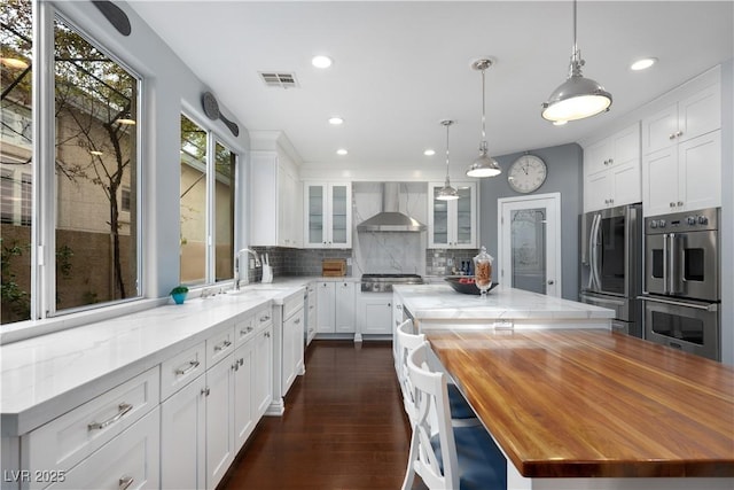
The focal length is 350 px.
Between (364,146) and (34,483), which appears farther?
(364,146)

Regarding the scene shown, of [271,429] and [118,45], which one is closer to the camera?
[118,45]

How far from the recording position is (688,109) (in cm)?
288

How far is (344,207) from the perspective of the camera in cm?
544

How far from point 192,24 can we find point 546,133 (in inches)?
146

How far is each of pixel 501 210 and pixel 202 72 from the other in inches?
161

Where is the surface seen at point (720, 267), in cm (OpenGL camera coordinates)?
(261, -17, -257)

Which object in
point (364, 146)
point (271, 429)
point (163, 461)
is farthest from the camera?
point (364, 146)

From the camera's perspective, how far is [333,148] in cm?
464

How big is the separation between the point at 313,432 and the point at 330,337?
2.75 metres

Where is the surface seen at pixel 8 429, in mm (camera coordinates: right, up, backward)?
(-761, -392, -742)

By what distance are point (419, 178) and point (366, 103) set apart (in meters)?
2.44

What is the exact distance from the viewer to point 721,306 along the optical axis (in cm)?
255

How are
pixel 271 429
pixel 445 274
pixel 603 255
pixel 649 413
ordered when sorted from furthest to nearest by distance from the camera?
pixel 445 274 > pixel 603 255 > pixel 271 429 > pixel 649 413

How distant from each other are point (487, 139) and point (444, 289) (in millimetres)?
2116

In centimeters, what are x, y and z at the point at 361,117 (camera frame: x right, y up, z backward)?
(-5, 129, -354)

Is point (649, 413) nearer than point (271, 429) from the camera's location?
Yes

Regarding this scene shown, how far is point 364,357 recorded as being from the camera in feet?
14.1

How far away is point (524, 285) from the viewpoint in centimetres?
483

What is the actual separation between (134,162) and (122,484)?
180 cm

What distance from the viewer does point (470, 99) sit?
3105 millimetres

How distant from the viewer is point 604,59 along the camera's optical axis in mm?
2479

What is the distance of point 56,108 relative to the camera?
63.9 inches
